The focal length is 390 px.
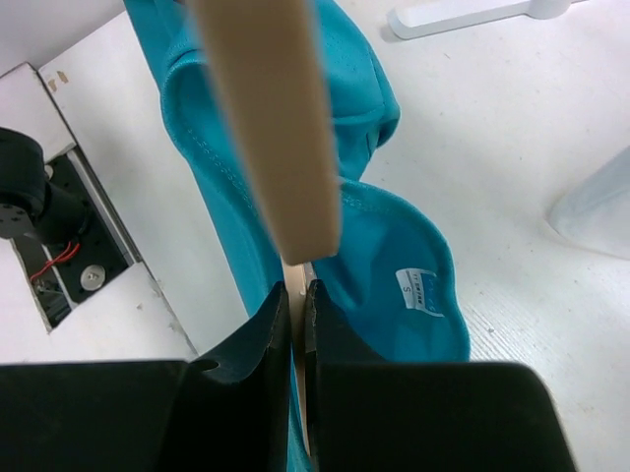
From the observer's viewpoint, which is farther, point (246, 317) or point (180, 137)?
point (246, 317)

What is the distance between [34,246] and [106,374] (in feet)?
1.792

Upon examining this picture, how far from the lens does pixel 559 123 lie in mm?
406

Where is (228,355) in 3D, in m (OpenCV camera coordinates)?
(-0.018, 0.024, 0.079)

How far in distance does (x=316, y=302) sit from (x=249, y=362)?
0.044 m

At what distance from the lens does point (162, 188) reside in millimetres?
463

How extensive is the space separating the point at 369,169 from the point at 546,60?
9.33 inches

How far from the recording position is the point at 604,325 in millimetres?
339

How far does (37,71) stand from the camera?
0.572 m

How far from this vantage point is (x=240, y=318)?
0.395 meters

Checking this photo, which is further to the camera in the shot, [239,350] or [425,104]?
[425,104]

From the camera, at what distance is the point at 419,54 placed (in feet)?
1.517

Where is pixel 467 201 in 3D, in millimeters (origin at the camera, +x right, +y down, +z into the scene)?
(153, -39, 396)

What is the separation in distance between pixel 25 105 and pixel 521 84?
650 mm

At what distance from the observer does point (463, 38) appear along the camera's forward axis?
0.459 meters

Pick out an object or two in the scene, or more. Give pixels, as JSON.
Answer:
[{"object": "hanger", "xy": [271, 118]}]

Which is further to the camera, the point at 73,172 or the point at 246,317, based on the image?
the point at 73,172

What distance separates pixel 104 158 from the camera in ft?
1.615
